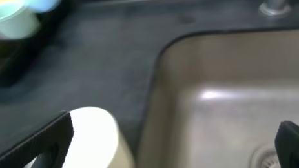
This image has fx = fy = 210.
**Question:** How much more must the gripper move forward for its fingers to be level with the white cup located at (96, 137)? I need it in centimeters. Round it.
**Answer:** About 6 cm.

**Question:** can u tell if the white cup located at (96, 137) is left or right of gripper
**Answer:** The white cup located at (96, 137)? left.

